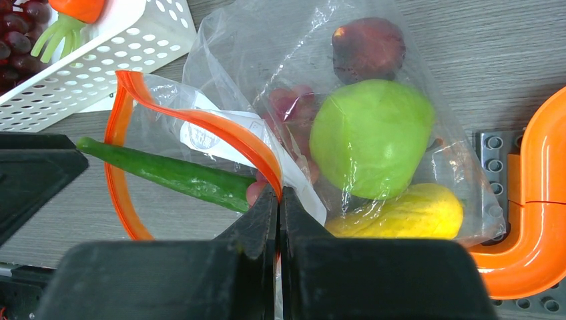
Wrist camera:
[request] What depth would a depth sensor at the camera report for point (454, 76)? (Unit: inches) Roughly is fine. Write numbers in words.
[reply] Eight inches
[request] Is point (61, 81) further back in the scene than point (390, 180)?
[reply] Yep
[request] Which is the closer of the two, point (410, 195) or point (270, 95)?
[reply] Point (410, 195)
[request] how far point (400, 125) from point (61, 81)
(Unit: inches) Roughly is fine. Write numbers in words.
[reply] Ten inches
